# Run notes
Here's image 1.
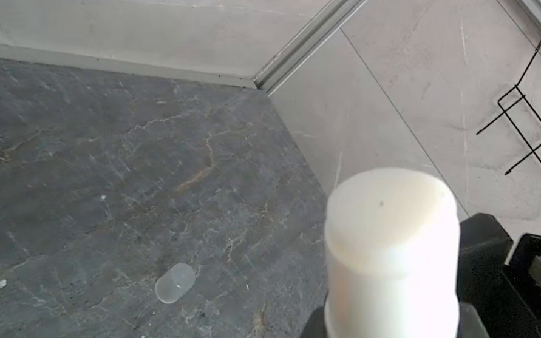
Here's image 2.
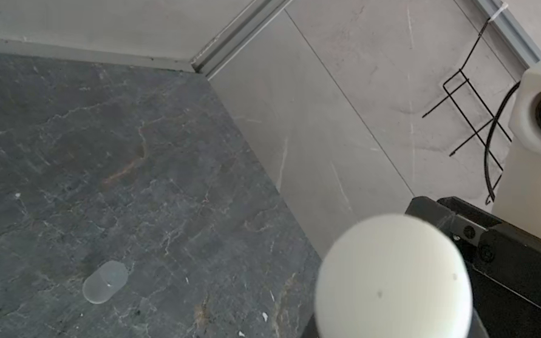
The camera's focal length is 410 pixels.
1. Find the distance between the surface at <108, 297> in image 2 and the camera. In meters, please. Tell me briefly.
I'd say 0.454 metres.
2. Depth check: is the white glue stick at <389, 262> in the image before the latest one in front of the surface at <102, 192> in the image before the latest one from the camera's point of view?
yes
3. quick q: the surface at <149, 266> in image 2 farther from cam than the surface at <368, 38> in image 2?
no
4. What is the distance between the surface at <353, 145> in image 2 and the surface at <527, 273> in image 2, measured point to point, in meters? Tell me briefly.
Somewhere around 0.589 metres.
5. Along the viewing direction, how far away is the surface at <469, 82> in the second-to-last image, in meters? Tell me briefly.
0.626 metres.
